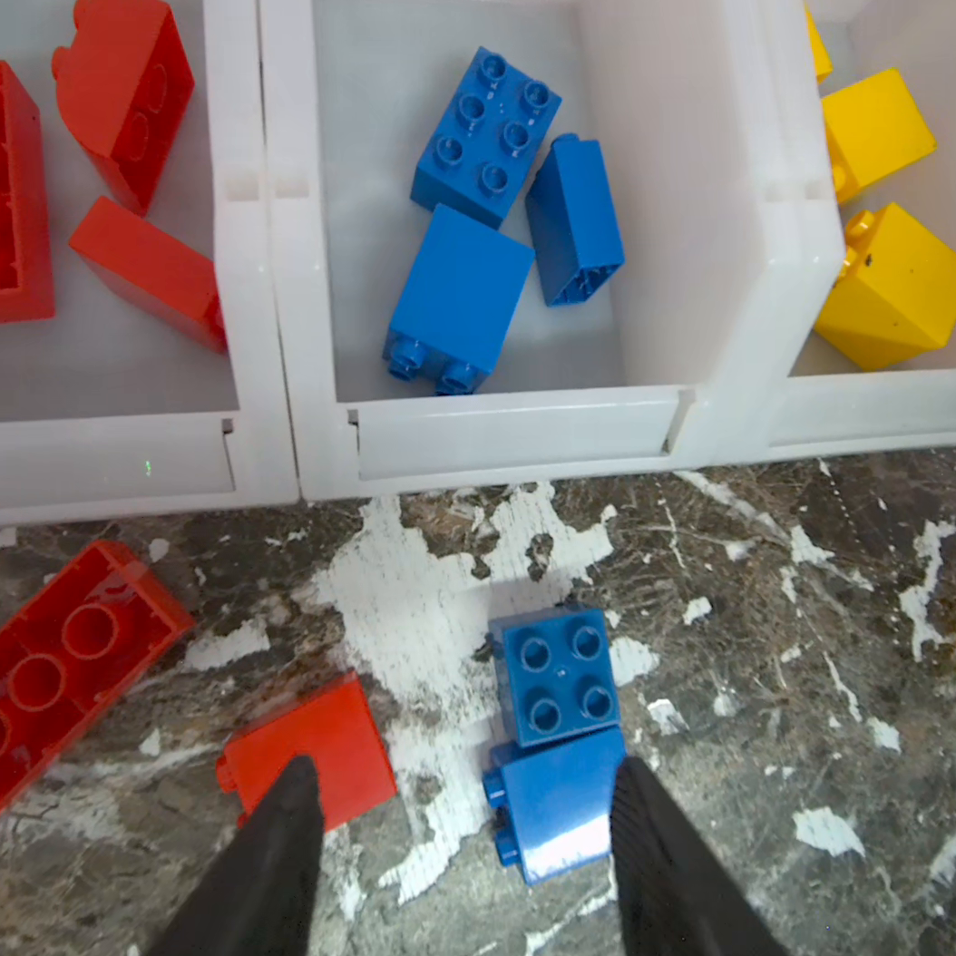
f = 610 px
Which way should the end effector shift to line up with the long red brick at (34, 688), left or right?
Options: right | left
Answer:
left
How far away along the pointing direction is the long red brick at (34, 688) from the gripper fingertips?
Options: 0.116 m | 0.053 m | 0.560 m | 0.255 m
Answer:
0.053 m
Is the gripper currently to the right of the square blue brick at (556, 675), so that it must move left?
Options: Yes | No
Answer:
No
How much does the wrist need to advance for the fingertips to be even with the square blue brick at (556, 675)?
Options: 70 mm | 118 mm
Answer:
70 mm
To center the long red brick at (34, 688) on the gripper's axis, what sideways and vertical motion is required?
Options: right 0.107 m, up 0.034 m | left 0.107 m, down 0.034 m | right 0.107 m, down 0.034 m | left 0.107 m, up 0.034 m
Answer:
left 0.107 m, down 0.034 m
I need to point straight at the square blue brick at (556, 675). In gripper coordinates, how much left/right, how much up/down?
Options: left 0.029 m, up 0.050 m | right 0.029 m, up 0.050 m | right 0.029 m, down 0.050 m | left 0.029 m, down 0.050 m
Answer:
right 0.029 m, down 0.050 m
